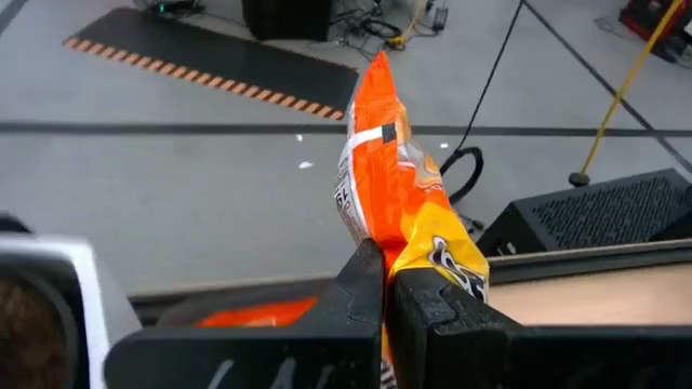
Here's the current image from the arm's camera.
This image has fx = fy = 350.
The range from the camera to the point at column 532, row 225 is 2.5 feet.
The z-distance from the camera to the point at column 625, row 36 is 10.0 feet.
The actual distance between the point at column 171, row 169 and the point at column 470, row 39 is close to 7.2 feet.
